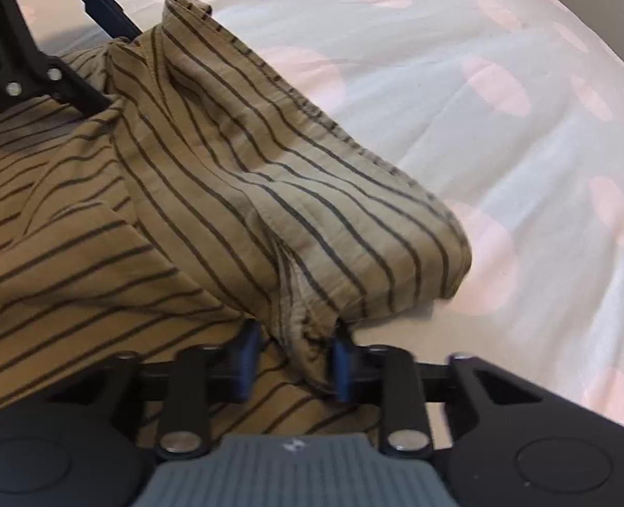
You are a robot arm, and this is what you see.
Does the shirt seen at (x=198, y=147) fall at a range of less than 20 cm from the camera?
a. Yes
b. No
a. Yes
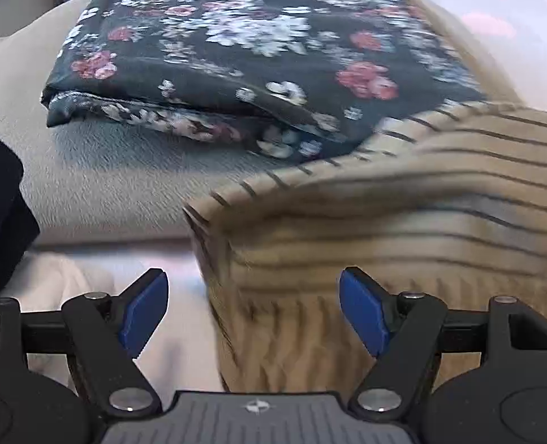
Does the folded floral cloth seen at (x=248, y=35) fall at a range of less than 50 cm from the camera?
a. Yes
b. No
a. Yes
